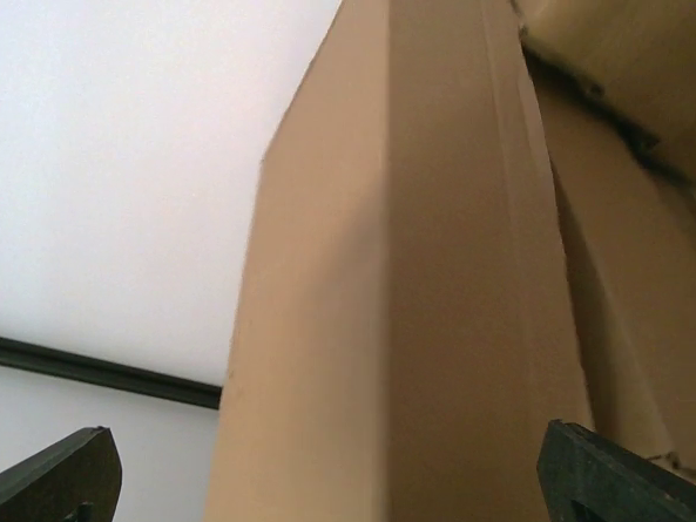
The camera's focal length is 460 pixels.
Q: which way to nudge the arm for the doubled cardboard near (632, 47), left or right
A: It's right for the doubled cardboard near (632, 47).
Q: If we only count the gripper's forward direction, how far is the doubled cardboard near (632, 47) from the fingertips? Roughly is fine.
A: 14 cm from the fingertips.
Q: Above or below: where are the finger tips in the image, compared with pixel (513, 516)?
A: The finger tips appear above pixel (513, 516) in the image.
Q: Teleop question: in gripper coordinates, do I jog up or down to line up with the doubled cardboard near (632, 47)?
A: The gripper should go up.
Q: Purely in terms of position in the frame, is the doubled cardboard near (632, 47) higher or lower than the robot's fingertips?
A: In the frame, the doubled cardboard near (632, 47) appears higher than the robot's fingertips.
